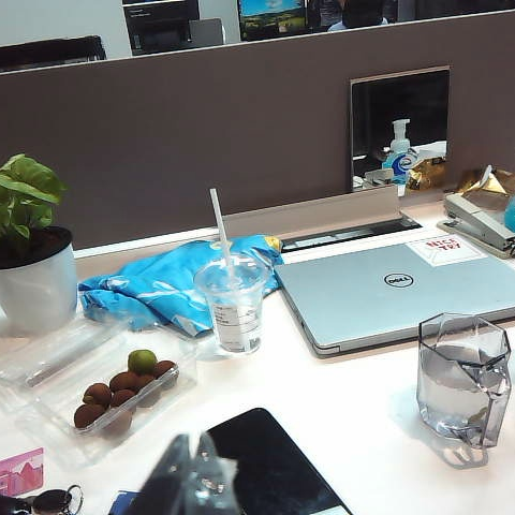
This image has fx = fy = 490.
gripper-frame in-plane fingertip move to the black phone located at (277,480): right by 1.6 inches and down by 12.4 inches
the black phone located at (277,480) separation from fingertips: 15.5 inches
